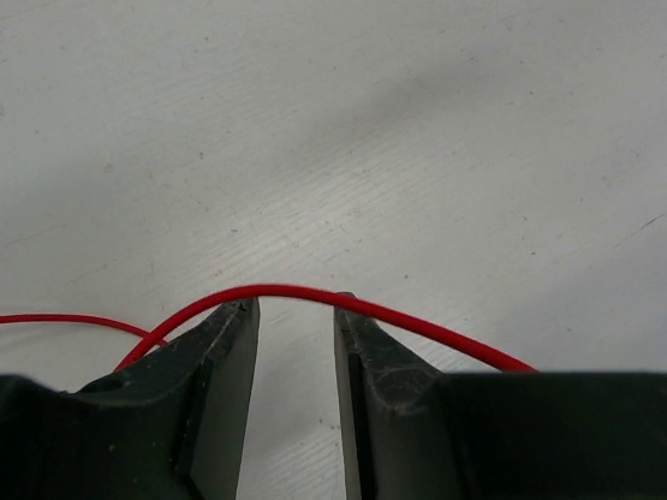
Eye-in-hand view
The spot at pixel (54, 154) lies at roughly 8.0 in from the camera.
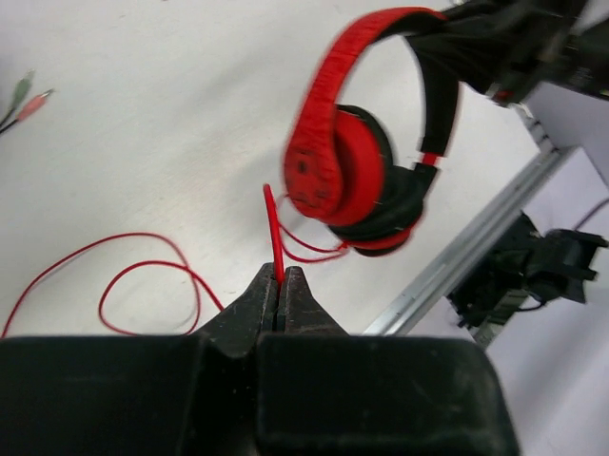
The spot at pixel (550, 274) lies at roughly 18.3 in from the camera.
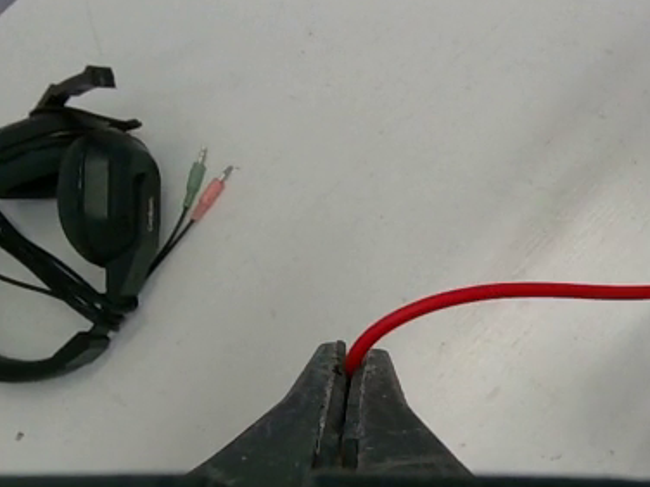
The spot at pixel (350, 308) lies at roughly 17.7 in from the camera.
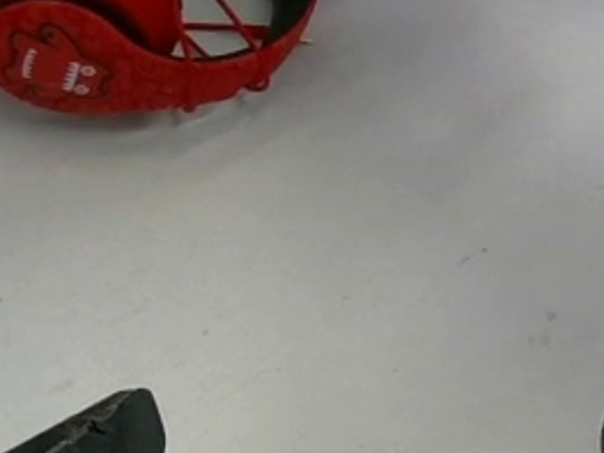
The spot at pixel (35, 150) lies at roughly 16.2 in from the camera.
